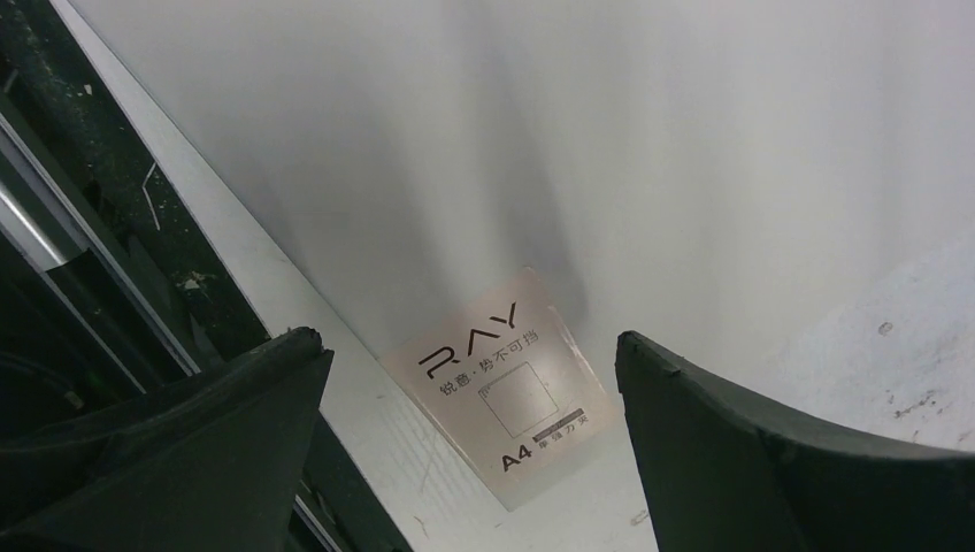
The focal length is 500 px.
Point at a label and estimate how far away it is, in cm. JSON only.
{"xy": [496, 376], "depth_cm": 19.9}
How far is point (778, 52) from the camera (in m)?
0.162
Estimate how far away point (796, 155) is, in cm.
17.8
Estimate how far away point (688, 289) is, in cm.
19.5
